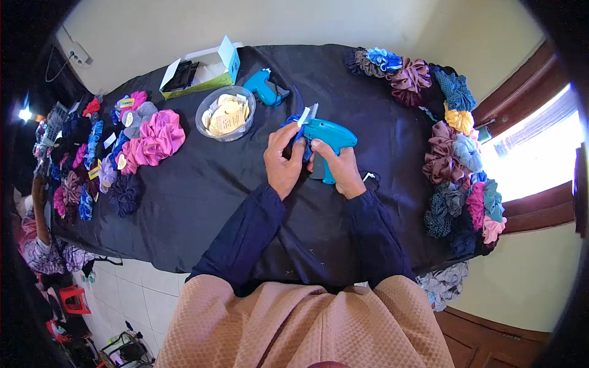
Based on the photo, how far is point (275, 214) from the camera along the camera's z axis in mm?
347

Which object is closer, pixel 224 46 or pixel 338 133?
pixel 338 133

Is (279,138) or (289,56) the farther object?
(289,56)

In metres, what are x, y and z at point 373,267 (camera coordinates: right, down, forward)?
(0.153, 0.161, 0.347)

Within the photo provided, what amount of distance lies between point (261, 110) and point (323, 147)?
0.716 ft

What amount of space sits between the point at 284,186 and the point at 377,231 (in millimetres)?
197

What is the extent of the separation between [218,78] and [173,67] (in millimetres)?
193

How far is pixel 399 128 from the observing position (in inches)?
17.71

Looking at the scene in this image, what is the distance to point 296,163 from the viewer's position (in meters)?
0.335

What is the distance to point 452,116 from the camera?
1.224 ft

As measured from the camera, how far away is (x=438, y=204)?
0.370 metres

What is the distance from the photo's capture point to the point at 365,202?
0.340m

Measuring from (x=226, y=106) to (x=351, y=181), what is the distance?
0.350m

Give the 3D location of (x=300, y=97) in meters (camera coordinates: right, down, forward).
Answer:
(0.002, -0.242, 0.450)

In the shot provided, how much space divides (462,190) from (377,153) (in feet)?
0.870

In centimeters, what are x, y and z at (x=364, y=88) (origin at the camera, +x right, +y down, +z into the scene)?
(19.2, -30.2, 47.9)

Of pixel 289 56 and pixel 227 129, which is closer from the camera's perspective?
pixel 227 129

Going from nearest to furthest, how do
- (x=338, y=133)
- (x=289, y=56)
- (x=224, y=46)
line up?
(x=338, y=133) → (x=224, y=46) → (x=289, y=56)

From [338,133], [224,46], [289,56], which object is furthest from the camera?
[289,56]

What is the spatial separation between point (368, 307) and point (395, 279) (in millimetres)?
88

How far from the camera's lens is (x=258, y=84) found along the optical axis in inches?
17.18

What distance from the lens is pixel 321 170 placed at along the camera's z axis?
0.381 metres

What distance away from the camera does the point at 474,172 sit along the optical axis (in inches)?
13.44
